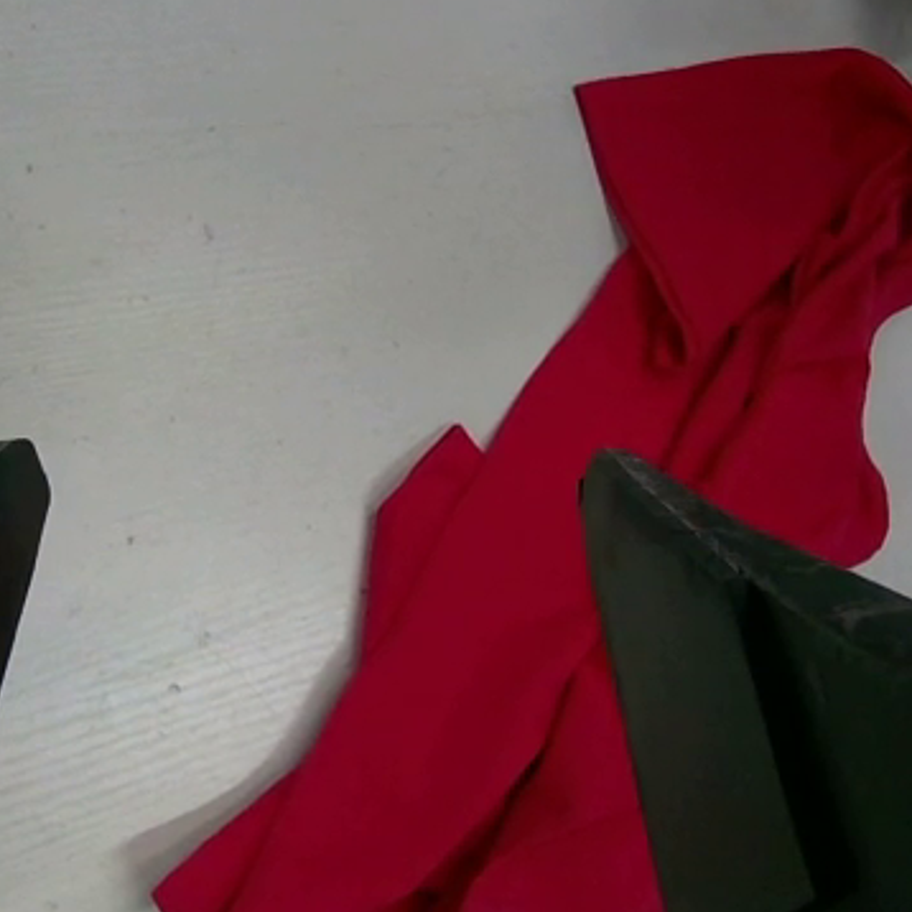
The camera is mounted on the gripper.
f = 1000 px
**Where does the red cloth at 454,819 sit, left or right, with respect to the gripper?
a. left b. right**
b.

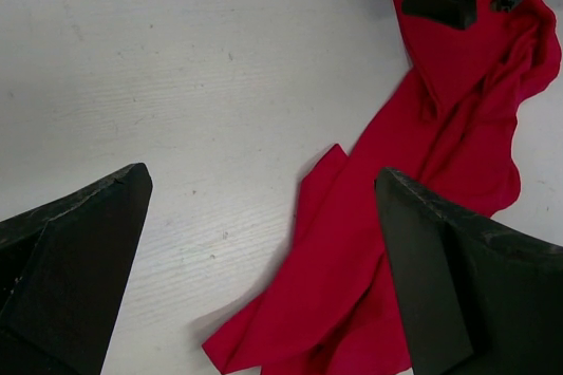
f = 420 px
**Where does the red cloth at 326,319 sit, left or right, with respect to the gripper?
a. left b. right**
b.

